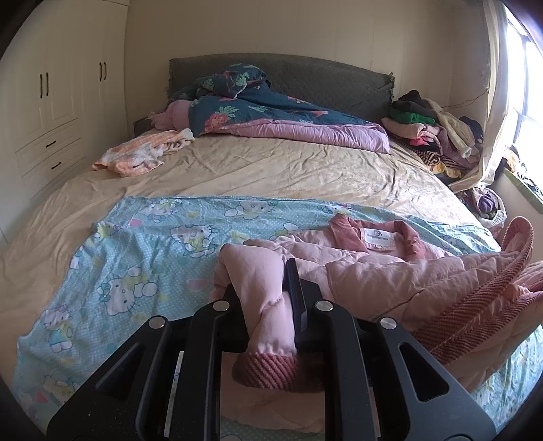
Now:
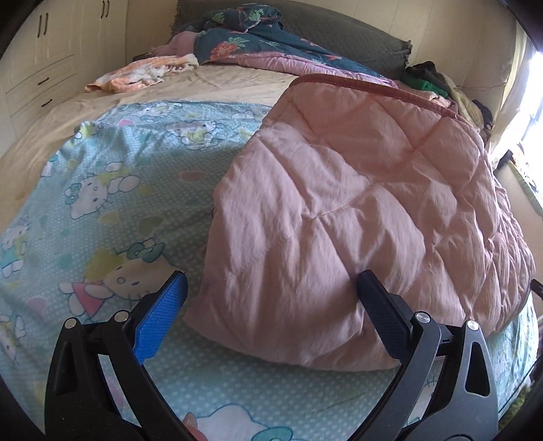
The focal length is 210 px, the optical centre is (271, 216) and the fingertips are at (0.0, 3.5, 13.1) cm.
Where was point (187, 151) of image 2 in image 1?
[191, 259]
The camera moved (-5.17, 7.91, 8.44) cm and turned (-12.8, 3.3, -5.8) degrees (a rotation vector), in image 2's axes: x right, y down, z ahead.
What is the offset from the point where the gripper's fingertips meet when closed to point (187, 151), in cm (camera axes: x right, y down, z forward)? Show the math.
Match in image 1: (191, 259)
Lens distortion: too large to triangulate
Estimated depth ~ 28.4 cm
Right of the camera ~ -12.4 cm
Down from the camera ~ -9.6 cm
Offset = (right, down, depth) - fingertips = (-12.4, -9.6, 28.4) - (0.0, 3.5, 13.1) = (-12.4, -13.1, 15.3) cm
Between the fingers? no
